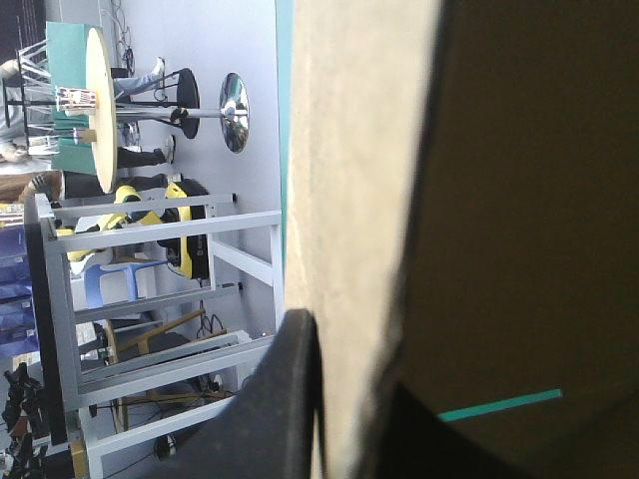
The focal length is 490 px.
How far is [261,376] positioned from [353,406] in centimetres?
1.8

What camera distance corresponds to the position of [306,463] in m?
0.06

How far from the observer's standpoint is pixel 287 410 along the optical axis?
0.244ft

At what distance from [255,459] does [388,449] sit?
1.7 cm

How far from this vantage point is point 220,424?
0.07m

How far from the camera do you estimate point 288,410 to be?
74 mm

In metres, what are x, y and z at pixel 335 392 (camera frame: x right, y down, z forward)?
(0.004, 0.031, 0.088)

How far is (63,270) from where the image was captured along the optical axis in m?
1.39

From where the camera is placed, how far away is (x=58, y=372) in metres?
1.34

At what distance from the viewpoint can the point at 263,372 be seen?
3.41 inches

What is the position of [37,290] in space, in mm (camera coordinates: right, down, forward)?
(-745, 204, 1335)

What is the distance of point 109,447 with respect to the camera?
1307 mm

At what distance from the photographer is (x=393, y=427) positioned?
7.0 centimetres

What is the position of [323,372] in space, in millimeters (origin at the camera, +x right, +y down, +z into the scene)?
(2, 30, 95)
